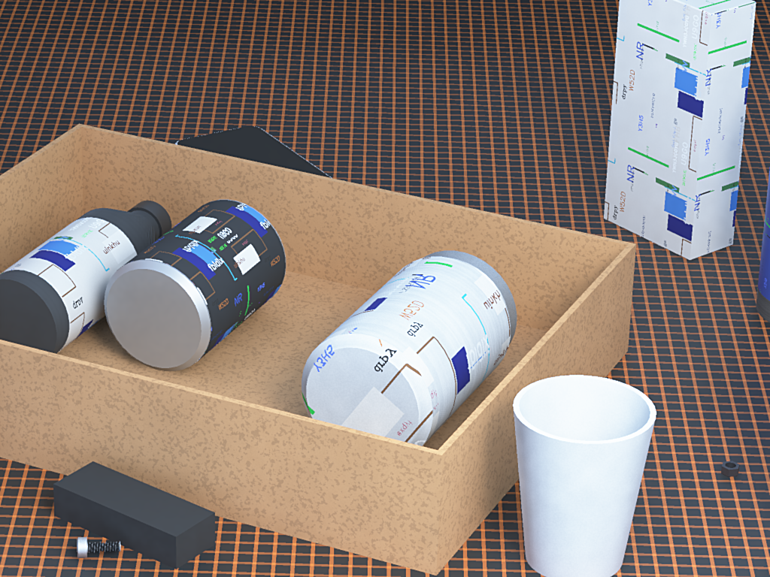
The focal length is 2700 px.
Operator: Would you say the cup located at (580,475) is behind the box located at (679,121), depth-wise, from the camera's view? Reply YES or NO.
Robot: NO.
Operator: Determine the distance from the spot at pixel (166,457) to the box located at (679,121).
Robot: A straight line from the spot at pixel (166,457) to the box located at (679,121) would be 0.5 meters long.
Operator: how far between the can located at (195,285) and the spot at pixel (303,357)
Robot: Measured point to point, the can located at (195,285) and the spot at pixel (303,357) are 0.1 meters apart.
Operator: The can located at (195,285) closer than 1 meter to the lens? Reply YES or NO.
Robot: NO.
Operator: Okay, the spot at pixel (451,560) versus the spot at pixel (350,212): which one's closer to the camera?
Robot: The nearer to the camera, of the spot at pixel (451,560) and the spot at pixel (350,212), is the spot at pixel (451,560).
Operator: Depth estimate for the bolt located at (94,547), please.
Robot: Looking through the camera, the bolt located at (94,547) is about 1.5 meters away.
